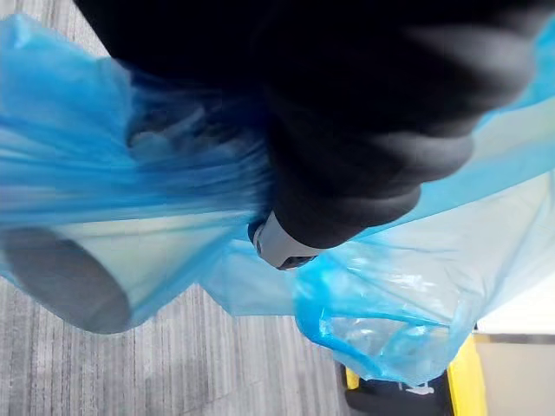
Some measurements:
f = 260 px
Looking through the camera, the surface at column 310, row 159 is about 6.5 centimeters away.
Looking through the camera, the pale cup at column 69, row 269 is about 9.8 centimeters away.
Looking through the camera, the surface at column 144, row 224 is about 9.5 centimeters away.
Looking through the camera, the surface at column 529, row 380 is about 93.9 centimeters away.
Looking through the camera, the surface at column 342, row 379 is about 102.0 centimeters away.
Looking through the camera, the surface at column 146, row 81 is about 7.0 centimeters away.
